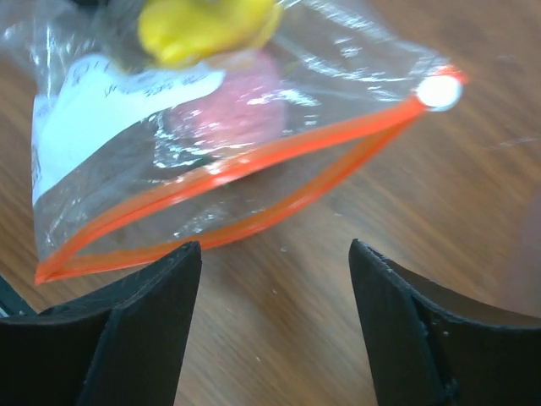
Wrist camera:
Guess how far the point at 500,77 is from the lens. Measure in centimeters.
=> about 25.2 centimeters
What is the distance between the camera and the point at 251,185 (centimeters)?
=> about 24.2 centimeters
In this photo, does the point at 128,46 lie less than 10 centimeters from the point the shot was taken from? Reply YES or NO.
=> NO
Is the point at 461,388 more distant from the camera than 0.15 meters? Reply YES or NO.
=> NO
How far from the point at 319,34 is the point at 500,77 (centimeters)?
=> about 14.3 centimeters
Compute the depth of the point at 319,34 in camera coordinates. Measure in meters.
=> about 0.252 meters
